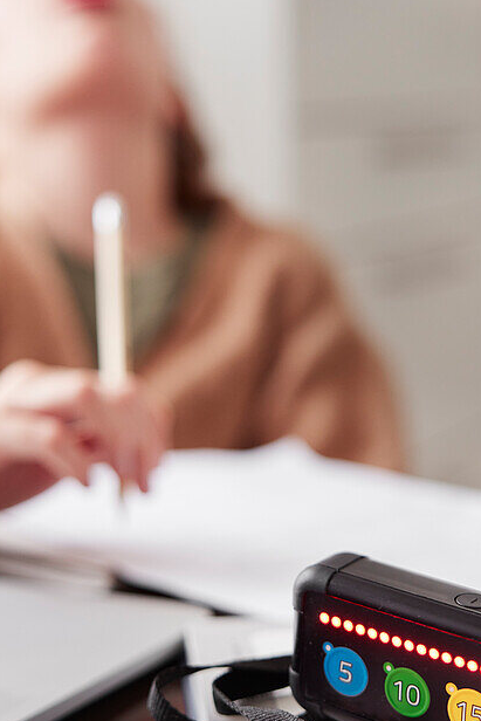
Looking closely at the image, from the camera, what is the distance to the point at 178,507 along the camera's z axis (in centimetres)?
85

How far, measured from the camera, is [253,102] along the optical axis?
5.57 feet

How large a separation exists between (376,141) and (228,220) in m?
0.71

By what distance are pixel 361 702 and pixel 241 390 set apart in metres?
0.68

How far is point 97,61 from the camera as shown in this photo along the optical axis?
43.0 inches

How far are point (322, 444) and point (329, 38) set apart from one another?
2.61 feet

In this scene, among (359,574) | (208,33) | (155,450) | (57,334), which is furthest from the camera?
(208,33)

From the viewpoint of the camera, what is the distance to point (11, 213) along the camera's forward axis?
1105mm

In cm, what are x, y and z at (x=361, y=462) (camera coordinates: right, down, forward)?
(11, 9, 114)

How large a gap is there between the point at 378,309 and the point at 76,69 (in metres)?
0.87

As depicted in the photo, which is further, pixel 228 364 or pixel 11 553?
pixel 228 364

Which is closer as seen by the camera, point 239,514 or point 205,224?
point 239,514

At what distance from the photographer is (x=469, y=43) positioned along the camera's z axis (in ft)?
6.89

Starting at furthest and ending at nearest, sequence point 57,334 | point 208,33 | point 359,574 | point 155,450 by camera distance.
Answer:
point 208,33 > point 57,334 > point 155,450 > point 359,574

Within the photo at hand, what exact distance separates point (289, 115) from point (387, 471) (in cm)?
71

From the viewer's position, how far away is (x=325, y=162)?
1.76 meters

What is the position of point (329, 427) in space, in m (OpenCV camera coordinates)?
(0.08, 0.06, 1.14)

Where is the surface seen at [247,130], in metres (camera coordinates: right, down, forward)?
(0.01, -0.31, 1.70)

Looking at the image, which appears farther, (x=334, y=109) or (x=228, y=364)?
(x=334, y=109)

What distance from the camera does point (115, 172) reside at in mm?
1116

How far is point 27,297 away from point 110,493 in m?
0.25

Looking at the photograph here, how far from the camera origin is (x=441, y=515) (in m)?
0.81

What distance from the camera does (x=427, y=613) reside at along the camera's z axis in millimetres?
454
